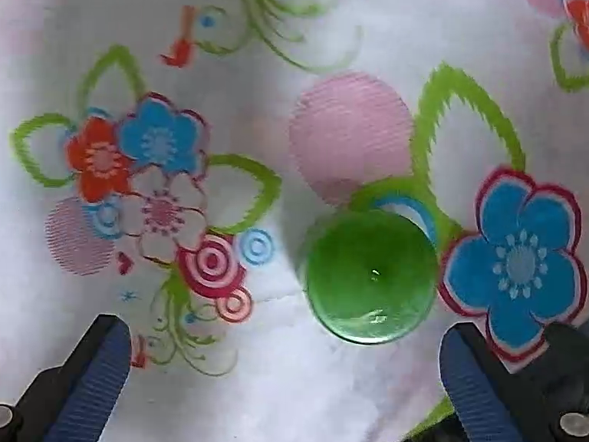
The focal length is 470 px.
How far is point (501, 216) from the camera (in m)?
0.210
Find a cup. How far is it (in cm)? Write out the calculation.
Position in the image: (371, 276)
Endpoints: (362, 343), (377, 208)
Span in pixels = √((377 − 362)² + (343 − 208)²) = 136 px
True span ≈ 4.9 cm
Depth = focal length × true span ÷ span in pixels = 470 × 4.9 ÷ 136 = 16.9 cm
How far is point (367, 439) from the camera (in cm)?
21.1
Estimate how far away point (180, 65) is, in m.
0.208
